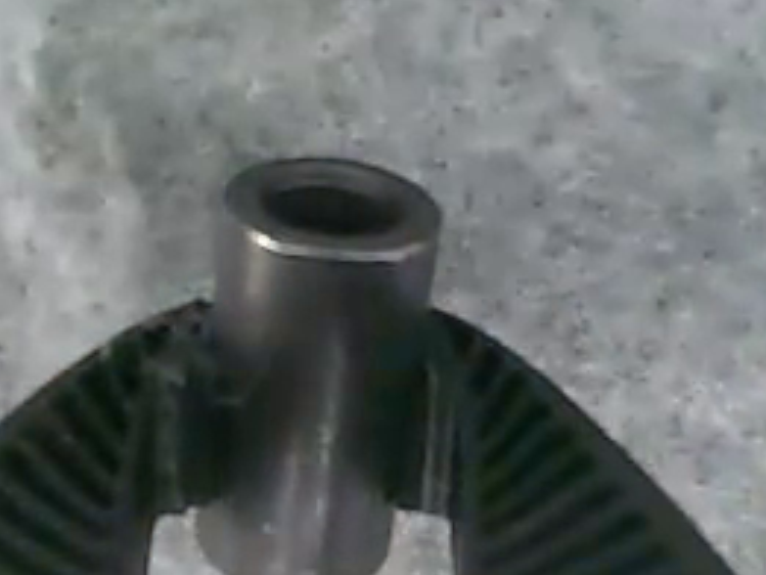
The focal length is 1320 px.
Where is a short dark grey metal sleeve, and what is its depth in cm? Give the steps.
Location: (321, 239)
Opposite edges: (224, 370), (410, 389)
Apparent size = √((410 - 224)² + (389 - 370)²) = 187 px
Real size ≈ 1.6 cm
Depth = focal length × real size / apparent size = 1320 × 1.6 / 187 = 11.3 cm
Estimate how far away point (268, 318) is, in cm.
11.0
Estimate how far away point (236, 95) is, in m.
0.133
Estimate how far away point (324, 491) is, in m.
0.117
